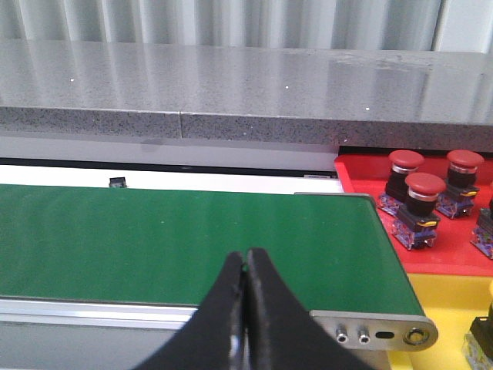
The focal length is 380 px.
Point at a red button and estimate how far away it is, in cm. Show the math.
Position in the image: (427, 184)
Edge pixels: (407, 183), (444, 183)
Span in the image = 444 − 407 = 37 px
Real span ≈ 3.6 cm
Depth = focal length × real span / span in the image = 380 × 3.6 / 37 = 37.0 cm
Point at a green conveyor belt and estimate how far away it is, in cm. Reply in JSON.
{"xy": [75, 243], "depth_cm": 30.6}
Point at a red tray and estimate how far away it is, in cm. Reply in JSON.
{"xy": [363, 173], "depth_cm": 54.2}
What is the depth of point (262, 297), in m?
0.085
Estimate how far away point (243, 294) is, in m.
0.088
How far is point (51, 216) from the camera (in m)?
0.339
